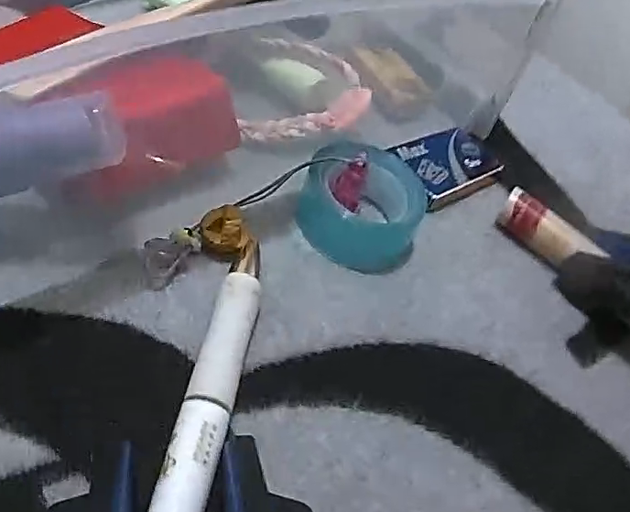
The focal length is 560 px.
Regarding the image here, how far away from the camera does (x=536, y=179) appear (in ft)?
0.78

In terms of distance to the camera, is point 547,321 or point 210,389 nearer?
point 210,389

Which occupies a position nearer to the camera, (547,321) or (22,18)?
(547,321)

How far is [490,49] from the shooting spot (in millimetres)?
194

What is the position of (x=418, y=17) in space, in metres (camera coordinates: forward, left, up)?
(0.151, -0.032, 0.068)

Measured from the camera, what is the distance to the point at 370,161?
181 millimetres

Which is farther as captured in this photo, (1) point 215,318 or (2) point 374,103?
(2) point 374,103

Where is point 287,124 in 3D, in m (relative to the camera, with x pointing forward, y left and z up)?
(0.155, 0.007, 0.037)

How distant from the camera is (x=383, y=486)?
0.13 metres

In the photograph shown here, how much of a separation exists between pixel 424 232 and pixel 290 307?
0.200 ft

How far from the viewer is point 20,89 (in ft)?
0.30

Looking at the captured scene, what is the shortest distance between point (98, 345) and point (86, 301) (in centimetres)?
1.4

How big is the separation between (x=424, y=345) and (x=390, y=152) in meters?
0.08

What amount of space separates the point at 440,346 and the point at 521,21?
12.4 cm

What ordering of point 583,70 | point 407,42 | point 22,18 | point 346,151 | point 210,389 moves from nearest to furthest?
1. point 210,389
2. point 407,42
3. point 346,151
4. point 22,18
5. point 583,70

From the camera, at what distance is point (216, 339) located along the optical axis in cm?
13.4

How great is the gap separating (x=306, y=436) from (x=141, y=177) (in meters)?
0.08

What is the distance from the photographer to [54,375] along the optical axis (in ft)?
0.41

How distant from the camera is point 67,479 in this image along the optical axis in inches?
4.36

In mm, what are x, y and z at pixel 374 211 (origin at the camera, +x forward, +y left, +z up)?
(172, -19, 14)

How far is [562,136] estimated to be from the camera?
27.3 centimetres

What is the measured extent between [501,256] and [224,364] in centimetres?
11.4

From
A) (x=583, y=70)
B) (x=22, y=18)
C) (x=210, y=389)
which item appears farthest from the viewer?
(x=583, y=70)
